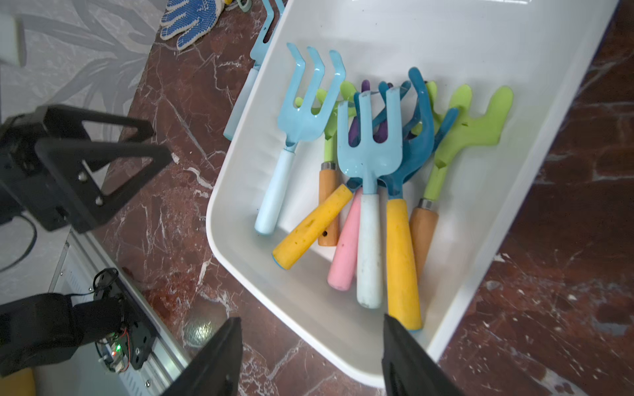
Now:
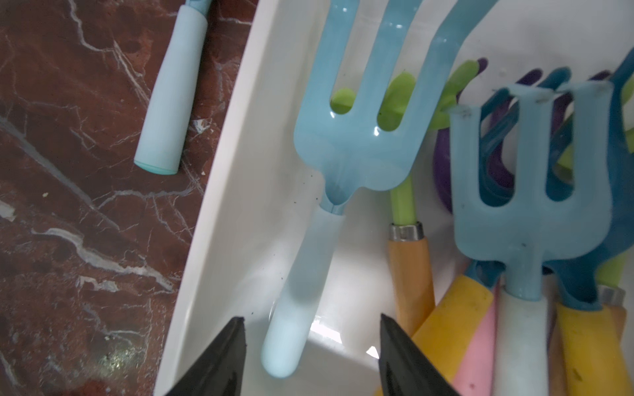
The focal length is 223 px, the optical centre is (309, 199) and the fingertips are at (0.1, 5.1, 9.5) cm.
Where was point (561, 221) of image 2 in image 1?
[381, 153]
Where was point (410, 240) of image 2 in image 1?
[326, 169]
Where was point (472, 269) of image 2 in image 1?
[346, 181]
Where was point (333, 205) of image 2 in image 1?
[287, 147]
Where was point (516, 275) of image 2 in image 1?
[363, 183]
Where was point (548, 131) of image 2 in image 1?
[370, 109]
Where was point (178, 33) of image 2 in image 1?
[248, 79]
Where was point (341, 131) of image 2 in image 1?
[296, 116]
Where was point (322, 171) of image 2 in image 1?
[286, 134]
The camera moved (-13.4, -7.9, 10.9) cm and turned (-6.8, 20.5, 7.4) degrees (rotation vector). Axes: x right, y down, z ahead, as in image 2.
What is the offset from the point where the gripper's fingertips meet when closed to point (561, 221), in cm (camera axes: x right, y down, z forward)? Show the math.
In image 1: (381, 153)
Lens distortion: small
Without the rotation = (381, 153) rotated by (6.8, -20.5, -7.4) degrees = (292, 123)
Disparity in x = 292 - 561 = -269 px
Pixels from centre = 292 - 309 = -17 px
Depth = (focal length · move right - pixels from centre · move ahead) / disparity = (223 · (-13.4) - (-17) · 10.9) / (-269) = (-2988.2 - (-185.3)) / (-269) = -2802.9 / (-269) = 10.4 cm
Right of the camera = (x - centre x) · depth / focal length = (561 - 309) · 10.4 / 223 = 11.8 cm
Down from the camera = (y - centre y) · depth / focal length = (221 - 199) · 10.4 / 223 = 1.0 cm
Offset = (right, down, depth) - fingertips = (11.8, 1.0, 10.4) - (0.1, 5.1, 9.5) = (11.7, -4.1, 0.9) cm
Would the fingertips close on that exact spot? no
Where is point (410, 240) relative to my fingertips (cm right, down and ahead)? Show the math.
In image 1: (326, 169)
Lens distortion: small
Without the rotation = (326, 169) rotated by (6.8, -20.5, -7.4) degrees = (238, 143)
Disparity in x = 238 - 410 = -172 px
Pixels from centre = 238 - 309 = -71 px
Depth = (focal length · move right - pixels from centre · move ahead) / disparity = (223 · (-13.4) - (-71) · 10.9) / (-172) = (-2988.2 - (-773.9)) / (-172) = -2214.3 / (-172) = 12.9 cm
Right of the camera ≈ 5.9 cm
Down from the camera ≈ 2.2 cm
Offset = (right, down, depth) - fingertips = (5.9, 2.2, 12.9) - (0.1, 5.1, 9.5) = (5.8, -2.9, 3.4) cm
Would the fingertips close on that exact spot? no
